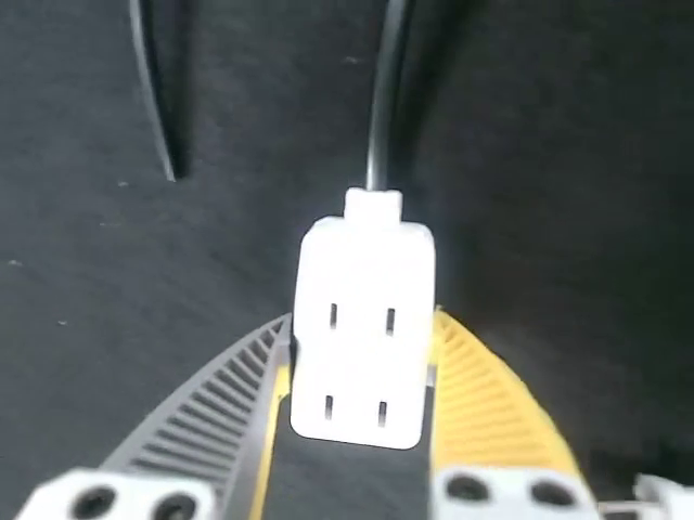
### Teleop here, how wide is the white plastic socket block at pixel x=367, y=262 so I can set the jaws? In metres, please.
0.029 metres

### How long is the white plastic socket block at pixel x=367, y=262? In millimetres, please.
54 millimetres

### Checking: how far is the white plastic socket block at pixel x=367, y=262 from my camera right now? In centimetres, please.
10.1 centimetres

